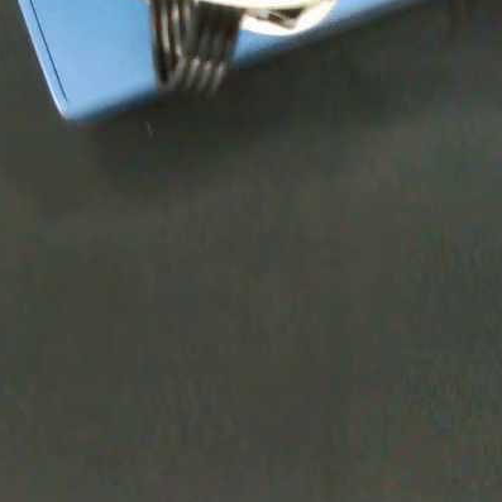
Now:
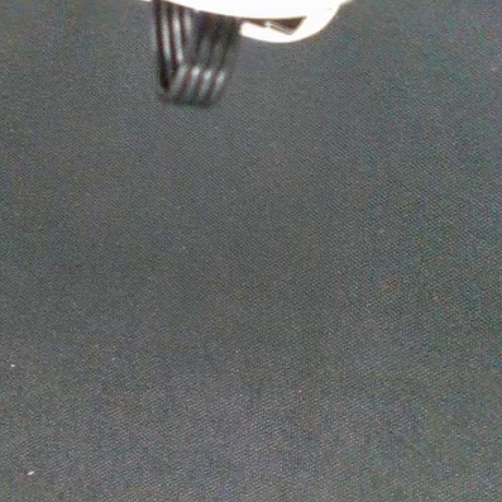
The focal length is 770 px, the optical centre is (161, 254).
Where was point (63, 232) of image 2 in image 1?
[101, 434]
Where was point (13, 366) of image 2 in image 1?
out of view
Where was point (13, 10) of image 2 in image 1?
[48, 240]
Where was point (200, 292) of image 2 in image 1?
[229, 485]
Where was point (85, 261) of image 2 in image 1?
[121, 460]
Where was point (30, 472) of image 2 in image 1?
out of view
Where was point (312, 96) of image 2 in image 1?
[313, 295]
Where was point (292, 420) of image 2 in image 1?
out of view
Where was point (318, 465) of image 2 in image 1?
out of view
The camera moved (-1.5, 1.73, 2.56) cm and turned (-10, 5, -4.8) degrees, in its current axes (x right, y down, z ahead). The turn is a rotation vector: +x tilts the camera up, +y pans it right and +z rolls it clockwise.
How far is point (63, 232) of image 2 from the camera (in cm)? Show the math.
Same point in image 1: (101, 434)
Lens distortion: small
Corrected for the turn = (101, 434) rotated by (10, -5, 4.8) degrees = (26, 289)
Parallax in y = 289 - 232 = 57 px
Pixels from centre = 289 - 254 = 35 px
Depth = (focal length * move down - pixels from centre * move ahead) / parallax = (770 * 1.73 - 35 * 2.56) / 57 = (1332.1 - 89.6) / 57 = 1242.5 / 57 = 21.8 cm
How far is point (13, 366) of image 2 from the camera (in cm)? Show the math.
Same point in image 1: out of view, so can't triangulate
Depth by eye ~ 21.2 cm
